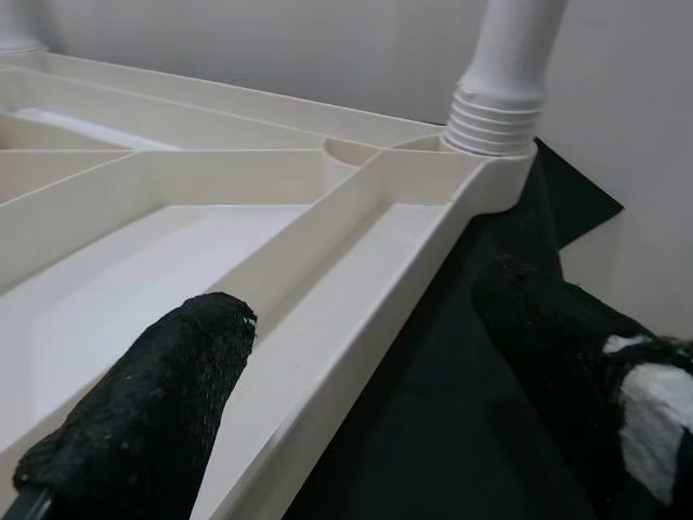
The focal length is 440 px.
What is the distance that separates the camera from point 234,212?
247 millimetres

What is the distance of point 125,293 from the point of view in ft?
0.62

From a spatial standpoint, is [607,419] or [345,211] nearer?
[607,419]

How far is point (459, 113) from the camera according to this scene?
0.24 metres

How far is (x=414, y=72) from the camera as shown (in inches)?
17.17

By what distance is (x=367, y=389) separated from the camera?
15.9cm

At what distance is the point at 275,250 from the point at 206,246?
58mm

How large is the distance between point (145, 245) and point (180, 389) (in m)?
0.17

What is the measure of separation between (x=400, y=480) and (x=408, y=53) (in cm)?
40.2

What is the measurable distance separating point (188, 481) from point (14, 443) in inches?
2.14

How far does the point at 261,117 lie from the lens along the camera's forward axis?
1.061 ft

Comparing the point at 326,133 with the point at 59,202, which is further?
the point at 326,133

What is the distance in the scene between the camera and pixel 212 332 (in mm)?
81

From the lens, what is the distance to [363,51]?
43.6 centimetres

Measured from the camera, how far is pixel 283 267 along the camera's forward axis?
0.19m

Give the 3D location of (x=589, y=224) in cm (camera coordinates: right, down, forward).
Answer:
(23.1, -3.4, 42.5)

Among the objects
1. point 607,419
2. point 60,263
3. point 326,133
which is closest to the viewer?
point 607,419

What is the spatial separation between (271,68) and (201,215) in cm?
27.7

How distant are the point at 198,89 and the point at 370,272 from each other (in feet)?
0.79

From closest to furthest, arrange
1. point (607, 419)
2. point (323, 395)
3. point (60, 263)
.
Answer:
point (607, 419), point (323, 395), point (60, 263)

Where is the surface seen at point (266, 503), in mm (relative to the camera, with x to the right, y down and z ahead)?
(-20, 56, 102)

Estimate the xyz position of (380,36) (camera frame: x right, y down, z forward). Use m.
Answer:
(0.029, -0.217, 0.425)

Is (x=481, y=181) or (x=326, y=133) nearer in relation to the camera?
(x=481, y=181)
